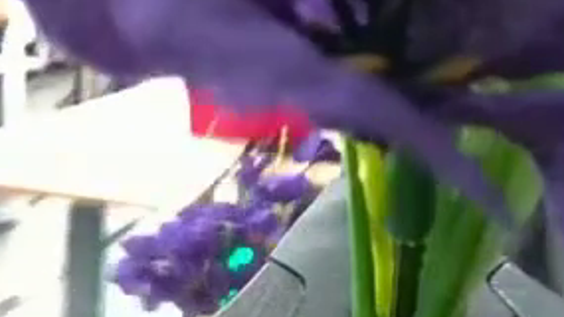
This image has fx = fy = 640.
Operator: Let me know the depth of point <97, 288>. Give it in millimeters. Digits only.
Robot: 1769
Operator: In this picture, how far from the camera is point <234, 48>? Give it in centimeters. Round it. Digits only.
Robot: 7
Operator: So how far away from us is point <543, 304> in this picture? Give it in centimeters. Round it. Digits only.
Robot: 7
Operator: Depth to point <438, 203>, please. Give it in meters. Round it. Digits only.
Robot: 0.07
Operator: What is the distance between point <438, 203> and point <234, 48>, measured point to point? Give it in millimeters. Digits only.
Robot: 28
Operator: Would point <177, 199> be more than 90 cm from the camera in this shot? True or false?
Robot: true
